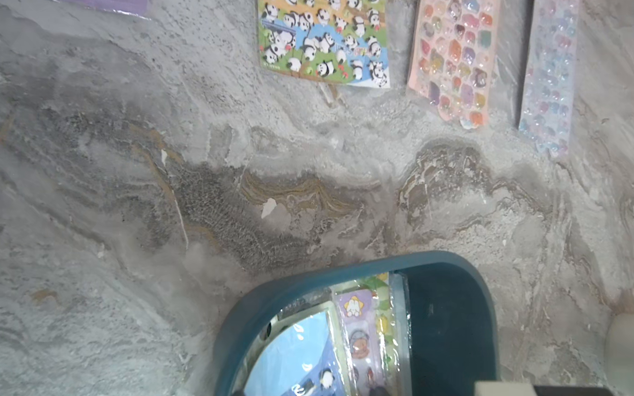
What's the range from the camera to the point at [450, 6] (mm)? Looks like 269 millimetres.
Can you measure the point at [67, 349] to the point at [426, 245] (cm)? Best guess: 23.2 centimetres.
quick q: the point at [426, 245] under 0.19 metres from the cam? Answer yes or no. no
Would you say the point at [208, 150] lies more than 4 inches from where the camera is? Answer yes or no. yes
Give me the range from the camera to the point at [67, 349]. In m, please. Depth: 0.134 metres.
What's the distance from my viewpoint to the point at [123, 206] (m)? Roughly 0.150 metres from the viewpoint.
